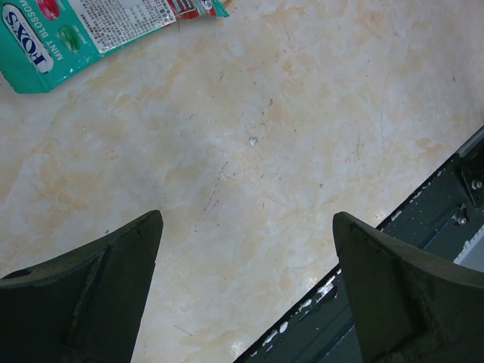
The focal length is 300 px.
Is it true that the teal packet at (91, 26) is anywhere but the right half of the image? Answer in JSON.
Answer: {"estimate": "yes"}
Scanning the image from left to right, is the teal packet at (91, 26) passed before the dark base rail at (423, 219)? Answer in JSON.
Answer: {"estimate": "yes"}
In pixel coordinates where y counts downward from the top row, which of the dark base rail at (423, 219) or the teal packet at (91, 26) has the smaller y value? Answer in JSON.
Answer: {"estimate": "the teal packet"}
